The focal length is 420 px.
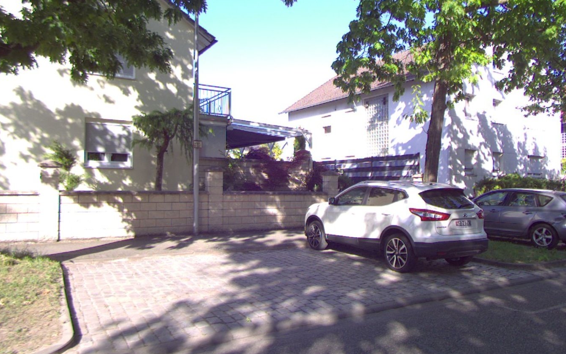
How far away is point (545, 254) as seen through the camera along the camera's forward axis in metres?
8.79

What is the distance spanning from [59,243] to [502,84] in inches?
574

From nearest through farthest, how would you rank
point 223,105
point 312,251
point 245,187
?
point 312,251 → point 245,187 → point 223,105

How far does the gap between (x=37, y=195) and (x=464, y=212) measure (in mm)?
8855

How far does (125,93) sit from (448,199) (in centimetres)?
990

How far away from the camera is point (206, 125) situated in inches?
504

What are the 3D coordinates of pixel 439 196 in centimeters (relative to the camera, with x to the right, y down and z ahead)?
(277, 34, 750)

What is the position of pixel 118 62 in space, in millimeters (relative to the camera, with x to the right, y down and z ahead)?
(-2833, -1896, 7079)

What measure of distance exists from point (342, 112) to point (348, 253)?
1921cm

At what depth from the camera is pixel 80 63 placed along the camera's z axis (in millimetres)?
7007

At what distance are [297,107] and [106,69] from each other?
24796 mm

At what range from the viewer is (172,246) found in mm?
8879

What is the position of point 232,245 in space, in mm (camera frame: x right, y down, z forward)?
(-1143, 1494, 9407)

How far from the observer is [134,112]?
511 inches

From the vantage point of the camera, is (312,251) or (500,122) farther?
(500,122)

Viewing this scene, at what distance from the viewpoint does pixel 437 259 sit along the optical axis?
8470 millimetres

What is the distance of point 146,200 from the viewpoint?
34.5 ft

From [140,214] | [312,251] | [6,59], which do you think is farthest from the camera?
[140,214]

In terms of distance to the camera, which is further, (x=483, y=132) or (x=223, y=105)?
(x=483, y=132)

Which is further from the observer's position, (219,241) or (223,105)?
(223,105)

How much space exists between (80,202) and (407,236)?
7.33m

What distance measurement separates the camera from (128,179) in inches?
508

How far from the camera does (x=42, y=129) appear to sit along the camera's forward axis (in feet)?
38.2
